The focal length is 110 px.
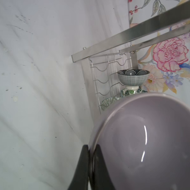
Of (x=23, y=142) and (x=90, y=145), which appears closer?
(x=90, y=145)

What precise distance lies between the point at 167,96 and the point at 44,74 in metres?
0.255

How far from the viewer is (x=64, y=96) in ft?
0.981

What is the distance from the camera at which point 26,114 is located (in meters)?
0.234

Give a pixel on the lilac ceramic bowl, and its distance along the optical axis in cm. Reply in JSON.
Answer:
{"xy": [156, 139], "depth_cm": 14.1}

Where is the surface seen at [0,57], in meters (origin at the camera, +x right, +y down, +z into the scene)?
(-0.188, -0.071, 0.199)

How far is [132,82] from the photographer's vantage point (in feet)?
1.214

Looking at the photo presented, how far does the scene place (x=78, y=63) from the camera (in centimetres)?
33.2

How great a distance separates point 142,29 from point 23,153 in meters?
0.330

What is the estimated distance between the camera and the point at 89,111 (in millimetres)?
365

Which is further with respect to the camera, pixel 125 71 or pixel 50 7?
pixel 125 71

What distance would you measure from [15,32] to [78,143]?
0.316 metres

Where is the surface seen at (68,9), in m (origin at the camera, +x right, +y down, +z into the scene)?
(-0.080, -0.239, 0.302)

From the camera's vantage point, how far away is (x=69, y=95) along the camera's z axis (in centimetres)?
30.9

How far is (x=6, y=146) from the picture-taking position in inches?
8.31

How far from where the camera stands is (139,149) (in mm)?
144

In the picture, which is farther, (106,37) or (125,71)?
(125,71)

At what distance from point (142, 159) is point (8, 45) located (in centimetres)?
30.4
